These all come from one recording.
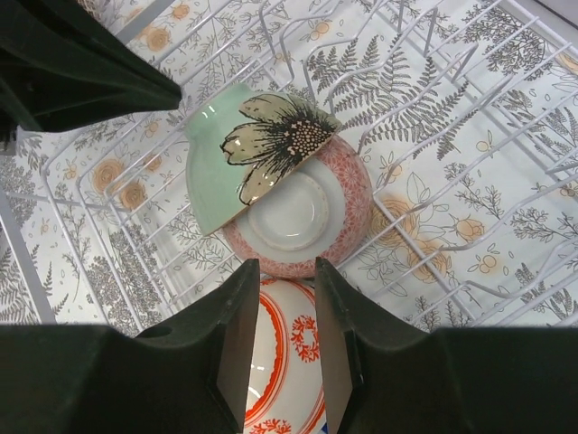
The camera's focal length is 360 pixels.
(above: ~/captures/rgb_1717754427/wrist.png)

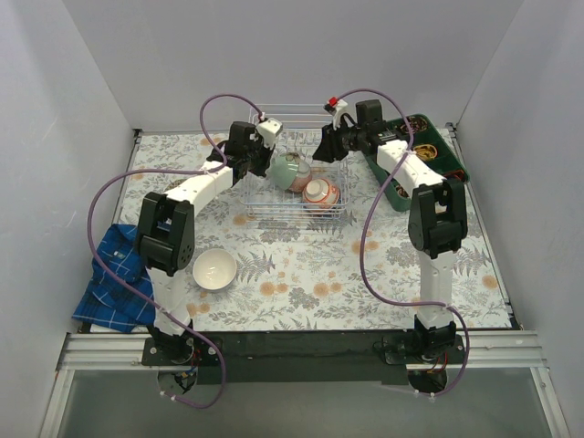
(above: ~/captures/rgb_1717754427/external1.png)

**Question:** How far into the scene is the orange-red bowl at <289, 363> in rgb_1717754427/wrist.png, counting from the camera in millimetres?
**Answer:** The depth is 195 mm.

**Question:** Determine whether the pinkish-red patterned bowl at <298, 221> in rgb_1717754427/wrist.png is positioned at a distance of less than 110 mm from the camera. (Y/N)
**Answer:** N

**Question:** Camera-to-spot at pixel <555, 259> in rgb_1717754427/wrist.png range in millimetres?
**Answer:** I'd say 242 mm.

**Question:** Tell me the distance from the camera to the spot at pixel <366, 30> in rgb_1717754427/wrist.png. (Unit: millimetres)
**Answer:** 317 mm from the camera.

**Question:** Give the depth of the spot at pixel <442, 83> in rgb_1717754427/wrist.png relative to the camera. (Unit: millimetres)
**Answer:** 288 mm, roughly.

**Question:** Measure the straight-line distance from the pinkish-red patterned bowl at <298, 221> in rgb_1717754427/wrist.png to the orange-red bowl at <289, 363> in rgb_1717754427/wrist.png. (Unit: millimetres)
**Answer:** It's about 79 mm.

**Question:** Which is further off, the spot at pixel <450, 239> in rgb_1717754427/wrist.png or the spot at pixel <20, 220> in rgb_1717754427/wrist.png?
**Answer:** Farther: the spot at pixel <20, 220> in rgb_1717754427/wrist.png

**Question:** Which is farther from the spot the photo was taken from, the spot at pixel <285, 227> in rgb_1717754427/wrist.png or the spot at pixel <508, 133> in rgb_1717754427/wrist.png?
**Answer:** The spot at pixel <508, 133> in rgb_1717754427/wrist.png is deeper.

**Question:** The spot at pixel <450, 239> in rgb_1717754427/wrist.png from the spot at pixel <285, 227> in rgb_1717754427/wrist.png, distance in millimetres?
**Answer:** ~134 mm

